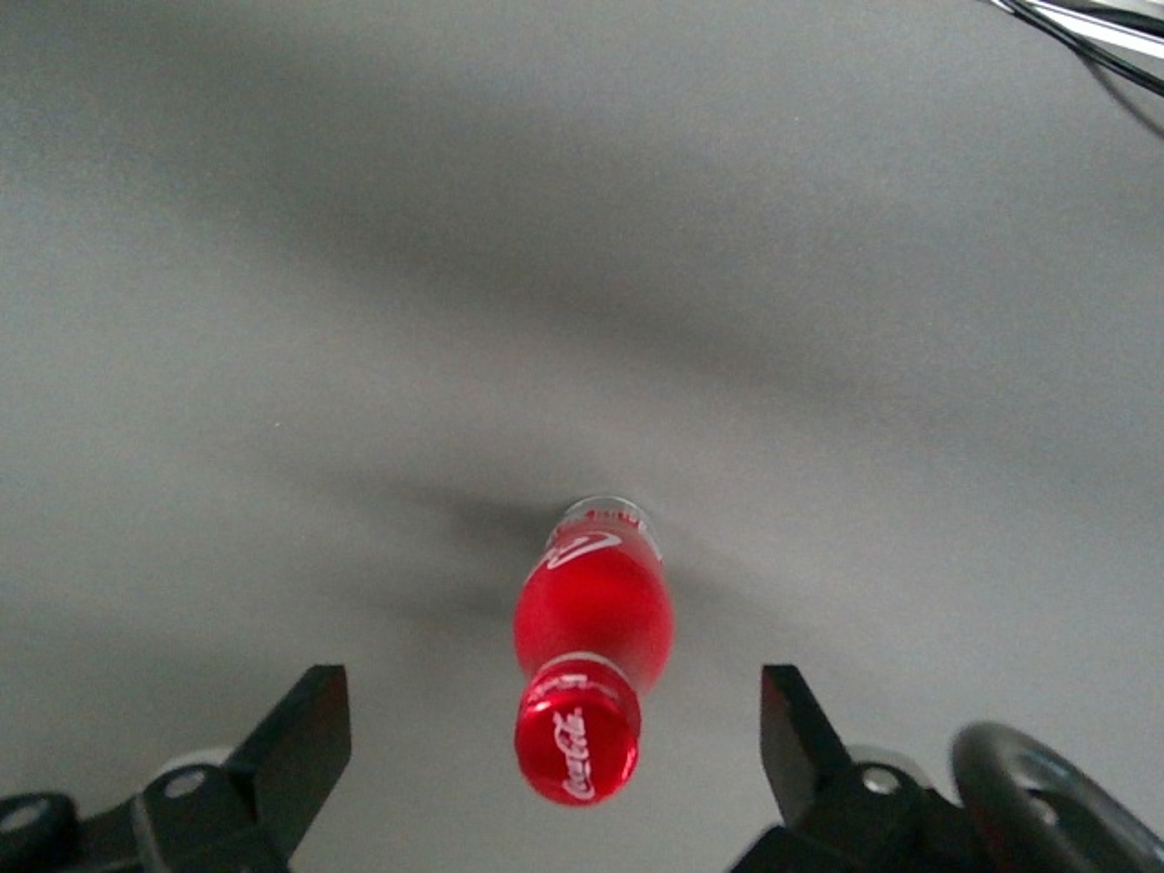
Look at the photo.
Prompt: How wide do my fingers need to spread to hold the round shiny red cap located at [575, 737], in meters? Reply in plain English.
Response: The round shiny red cap located at [575, 737] is approximately 0.025 meters in width.

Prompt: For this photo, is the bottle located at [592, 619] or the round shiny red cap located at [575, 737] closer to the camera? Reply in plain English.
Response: Comparing how far the bottle located at [592, 619] and the round shiny red cap located at [575, 737] are from the camera, the nearer is the round shiny red cap.

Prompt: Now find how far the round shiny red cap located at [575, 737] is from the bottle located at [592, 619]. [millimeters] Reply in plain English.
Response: From the bottle located at [592, 619] to the round shiny red cap located at [575, 737] it is 46 millimeters.

